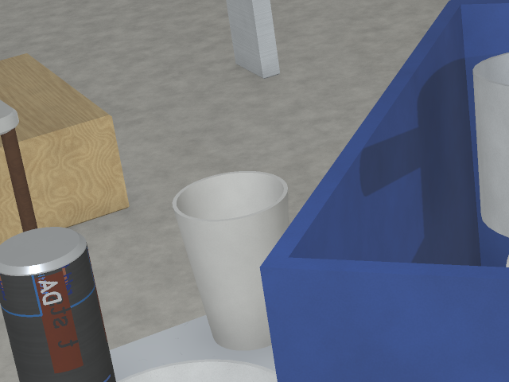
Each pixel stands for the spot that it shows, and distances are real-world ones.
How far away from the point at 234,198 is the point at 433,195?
180mm

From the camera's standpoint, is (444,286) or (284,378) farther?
(284,378)

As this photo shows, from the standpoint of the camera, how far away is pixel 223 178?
1.005m

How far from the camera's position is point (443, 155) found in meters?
0.911

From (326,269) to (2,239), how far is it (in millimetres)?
2443

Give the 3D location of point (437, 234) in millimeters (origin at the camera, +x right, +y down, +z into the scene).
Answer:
(122, 29, 900)

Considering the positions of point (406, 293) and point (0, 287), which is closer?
point (406, 293)

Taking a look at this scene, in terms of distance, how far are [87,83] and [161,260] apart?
4.097 feet

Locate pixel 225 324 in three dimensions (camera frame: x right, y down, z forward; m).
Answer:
(-0.021, 0.097, 0.980)

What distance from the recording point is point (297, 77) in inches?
147.78

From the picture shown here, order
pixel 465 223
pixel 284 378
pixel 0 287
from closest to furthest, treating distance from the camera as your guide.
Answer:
pixel 284 378 → pixel 0 287 → pixel 465 223

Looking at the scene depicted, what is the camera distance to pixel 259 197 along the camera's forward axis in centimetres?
100.4

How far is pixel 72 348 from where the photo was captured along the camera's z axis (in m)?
0.912

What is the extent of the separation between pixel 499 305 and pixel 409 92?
0.261m

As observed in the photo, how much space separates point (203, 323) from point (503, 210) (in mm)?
301

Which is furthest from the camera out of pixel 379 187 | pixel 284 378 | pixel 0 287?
pixel 0 287

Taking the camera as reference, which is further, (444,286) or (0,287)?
(0,287)

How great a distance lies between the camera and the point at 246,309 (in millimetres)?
969

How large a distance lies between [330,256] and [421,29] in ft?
11.036

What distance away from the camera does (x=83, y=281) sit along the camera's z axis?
90.7 cm

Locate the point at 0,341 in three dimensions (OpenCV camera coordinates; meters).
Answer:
(-0.493, 0.293, 2.610)

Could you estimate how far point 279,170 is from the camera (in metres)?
3.179

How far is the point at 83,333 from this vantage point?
91.4cm
